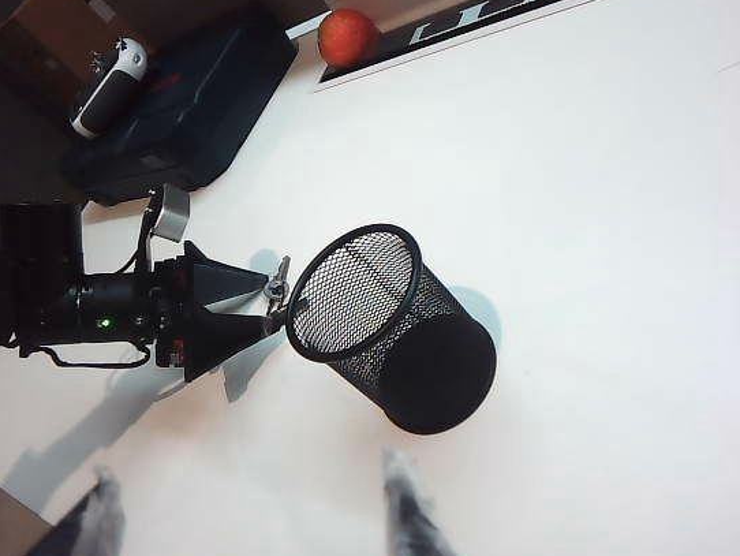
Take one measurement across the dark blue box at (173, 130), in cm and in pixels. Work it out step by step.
Physical span ≈ 38.6 cm
Endpoints: (107, 204), (273, 21)
Span in the image = √((273 - 107)² + (204 - 21)²) = 247 px
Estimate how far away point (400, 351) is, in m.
0.330
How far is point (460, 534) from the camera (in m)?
0.326
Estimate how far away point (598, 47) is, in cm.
49.1
